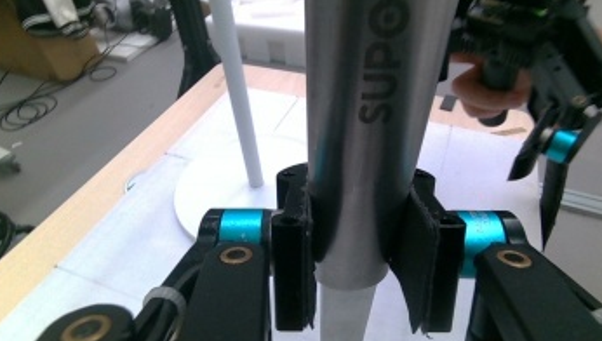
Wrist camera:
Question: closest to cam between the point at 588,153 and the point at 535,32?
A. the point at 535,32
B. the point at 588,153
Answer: A

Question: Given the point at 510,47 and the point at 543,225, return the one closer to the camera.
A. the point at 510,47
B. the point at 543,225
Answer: A

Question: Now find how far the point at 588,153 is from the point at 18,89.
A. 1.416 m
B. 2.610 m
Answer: B

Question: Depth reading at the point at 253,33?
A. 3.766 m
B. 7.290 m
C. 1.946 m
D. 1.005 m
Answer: C

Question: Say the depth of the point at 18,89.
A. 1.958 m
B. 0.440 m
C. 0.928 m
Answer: A

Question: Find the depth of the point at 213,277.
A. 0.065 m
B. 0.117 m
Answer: A

